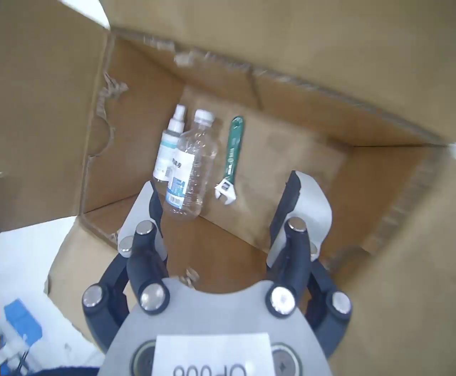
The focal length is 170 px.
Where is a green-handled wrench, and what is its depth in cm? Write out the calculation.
Position in the image: (225, 188)
Opposite edges: (225, 195), (233, 118)
Apparent span = sqrt((233 - 225)**2 + (195 - 118)**2) = 77 px
Actual span ~ 13.3 cm
Distance = focal length * actual span / apparent span = 170 * 13.3 / 77 = 29.4 cm
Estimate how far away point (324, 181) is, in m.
0.256
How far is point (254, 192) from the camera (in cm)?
29.6
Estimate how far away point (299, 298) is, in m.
0.061
